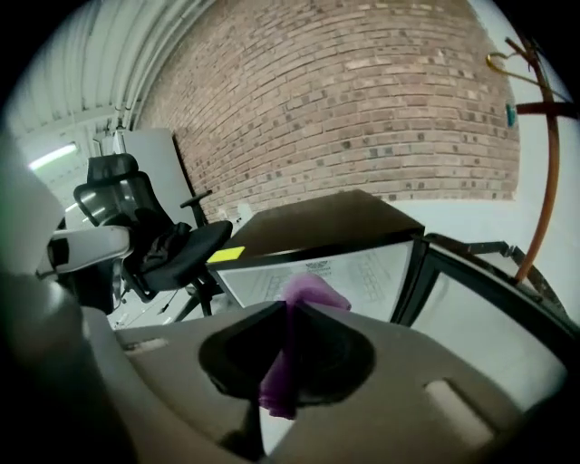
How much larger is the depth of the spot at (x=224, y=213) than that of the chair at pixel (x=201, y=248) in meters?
0.702 m
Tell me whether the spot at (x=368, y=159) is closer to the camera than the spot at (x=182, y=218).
Yes
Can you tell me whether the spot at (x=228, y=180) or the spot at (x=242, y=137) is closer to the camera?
The spot at (x=242, y=137)
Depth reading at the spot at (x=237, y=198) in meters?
1.062 m
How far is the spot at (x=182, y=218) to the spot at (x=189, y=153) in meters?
0.634 m
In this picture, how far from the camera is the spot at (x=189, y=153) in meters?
1.021 m
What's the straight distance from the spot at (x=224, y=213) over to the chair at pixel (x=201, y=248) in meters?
0.789 m
